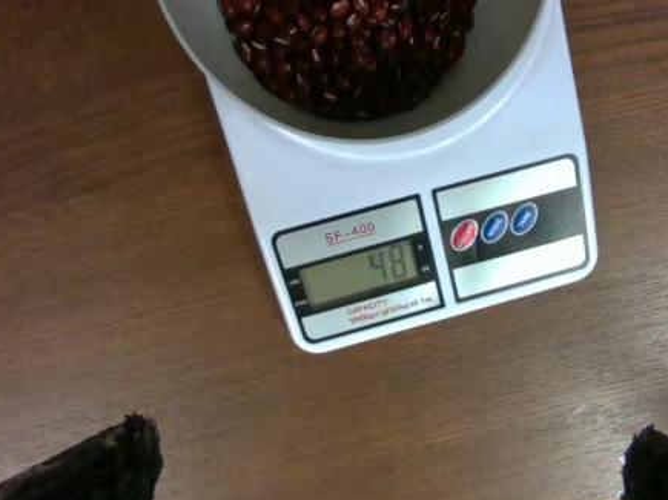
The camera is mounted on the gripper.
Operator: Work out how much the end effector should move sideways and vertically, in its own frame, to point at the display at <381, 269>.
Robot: 0.9 centimetres left and 2.5 centimetres down
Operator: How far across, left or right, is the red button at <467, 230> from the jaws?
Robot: 3.1 centimetres right
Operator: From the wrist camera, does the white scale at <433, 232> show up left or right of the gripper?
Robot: Right
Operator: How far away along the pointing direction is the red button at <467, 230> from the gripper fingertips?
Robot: Approximately 14.5 centimetres
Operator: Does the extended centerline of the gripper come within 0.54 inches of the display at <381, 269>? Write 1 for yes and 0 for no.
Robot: 0
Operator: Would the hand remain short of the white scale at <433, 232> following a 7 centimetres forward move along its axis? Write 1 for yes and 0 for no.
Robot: 1
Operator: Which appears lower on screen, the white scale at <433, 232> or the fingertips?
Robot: The fingertips
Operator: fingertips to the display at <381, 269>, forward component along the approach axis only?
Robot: Approximately 13.6 centimetres
